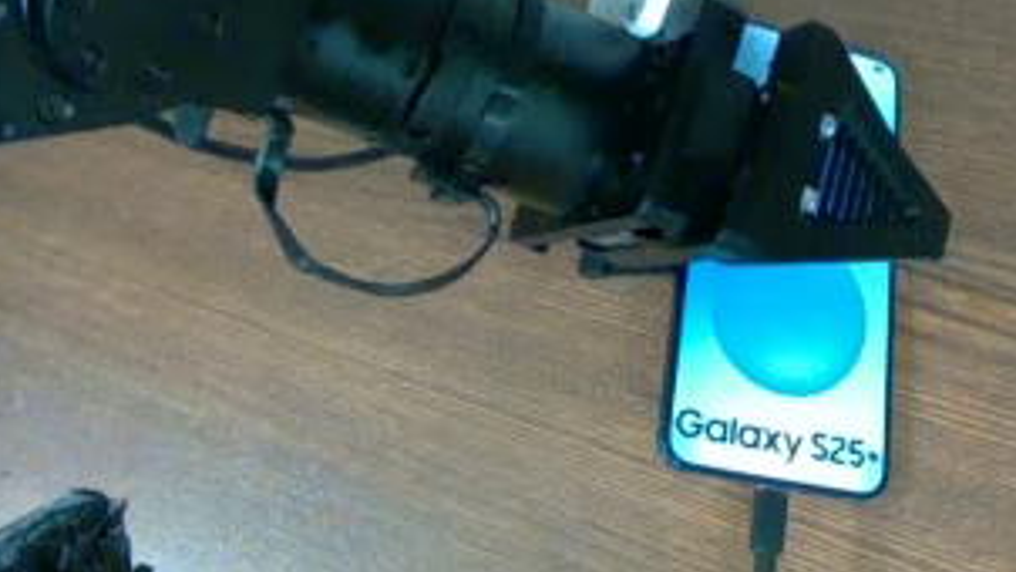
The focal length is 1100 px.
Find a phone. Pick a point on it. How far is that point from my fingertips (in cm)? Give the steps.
Where the fingertips would meet: at (660, 558), depth ≈ 9.5 cm
Phone: at (775, 418), depth ≈ 36.1 cm
Forward = object depth - fingertip depth = 36.1 - 9.5 = 26.6 cm
Right of the fingertips ≈ 3.7 cm
Down from the fingertips ≈ 5.1 cm
Total distance = sqrt(forward^2 + right^2 + down^2) = sqrt(26.6^2 + 3.7^2 + 5.1^2) = 27.3 cm
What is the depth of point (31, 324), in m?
0.476
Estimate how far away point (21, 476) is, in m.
0.442
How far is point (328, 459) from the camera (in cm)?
40.8
